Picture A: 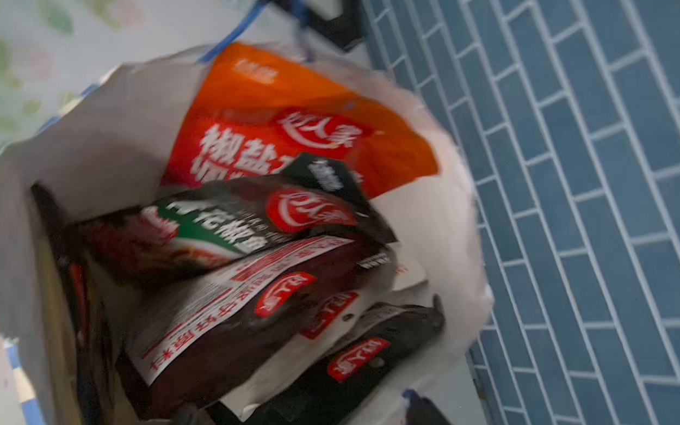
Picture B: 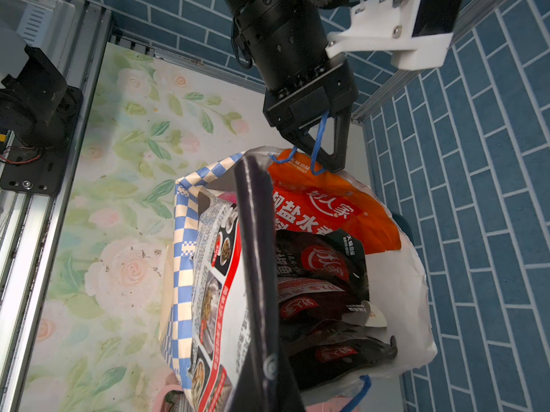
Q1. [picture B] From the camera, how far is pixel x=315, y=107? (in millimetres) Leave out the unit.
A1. 189

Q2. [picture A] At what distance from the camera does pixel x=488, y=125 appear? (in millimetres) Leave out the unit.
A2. 600

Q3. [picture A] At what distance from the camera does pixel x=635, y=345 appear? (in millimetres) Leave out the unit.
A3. 497

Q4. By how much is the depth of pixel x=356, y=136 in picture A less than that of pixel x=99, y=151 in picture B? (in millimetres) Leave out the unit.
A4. 128

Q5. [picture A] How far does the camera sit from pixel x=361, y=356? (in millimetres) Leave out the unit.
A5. 241

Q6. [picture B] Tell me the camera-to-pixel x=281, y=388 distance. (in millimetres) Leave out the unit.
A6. 64

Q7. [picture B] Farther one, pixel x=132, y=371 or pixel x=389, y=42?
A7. pixel x=132, y=371

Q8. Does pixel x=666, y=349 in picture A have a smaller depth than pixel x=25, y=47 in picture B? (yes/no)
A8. no

